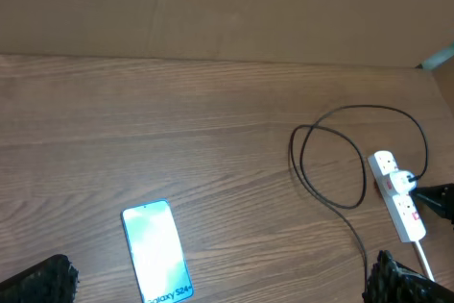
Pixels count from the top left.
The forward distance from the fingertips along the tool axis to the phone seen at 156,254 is 0.298 meters.
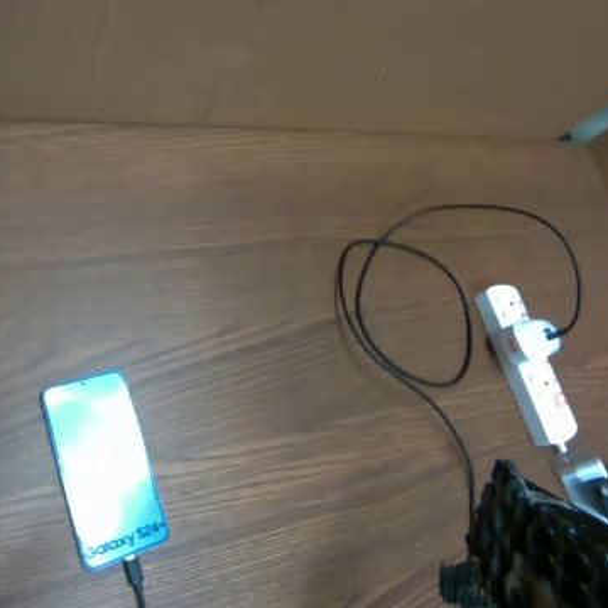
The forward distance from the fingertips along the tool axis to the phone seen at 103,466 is 0.298 meters.
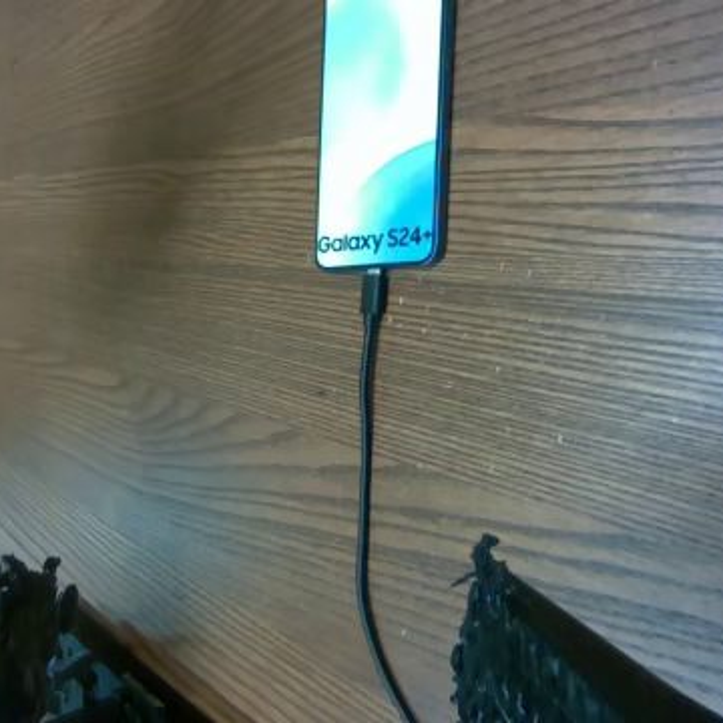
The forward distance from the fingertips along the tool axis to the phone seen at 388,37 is 0.284 meters.
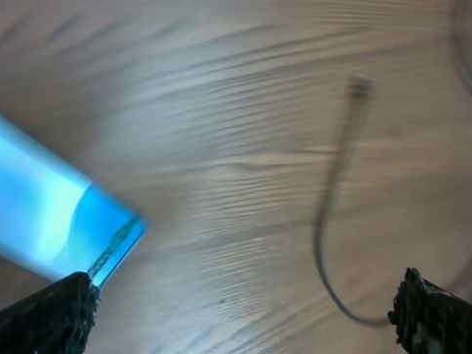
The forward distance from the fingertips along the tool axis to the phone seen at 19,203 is 0.125 meters.
